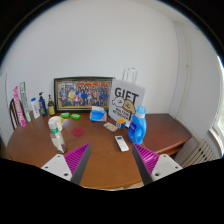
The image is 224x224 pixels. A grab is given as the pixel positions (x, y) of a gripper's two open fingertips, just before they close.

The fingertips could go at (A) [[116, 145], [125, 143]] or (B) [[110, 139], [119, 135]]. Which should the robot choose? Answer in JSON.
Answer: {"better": "A", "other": "slips"}

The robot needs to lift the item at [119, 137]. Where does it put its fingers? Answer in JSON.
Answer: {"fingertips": [[115, 145], [125, 140]]}

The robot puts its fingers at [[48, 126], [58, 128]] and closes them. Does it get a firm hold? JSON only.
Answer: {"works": true}

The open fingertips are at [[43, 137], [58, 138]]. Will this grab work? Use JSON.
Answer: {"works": false, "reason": "misses"}

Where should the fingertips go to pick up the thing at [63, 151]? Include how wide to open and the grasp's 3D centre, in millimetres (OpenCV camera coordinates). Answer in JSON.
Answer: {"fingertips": [[48, 130], [59, 126]], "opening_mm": 60, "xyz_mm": [-279, 79, 340]}

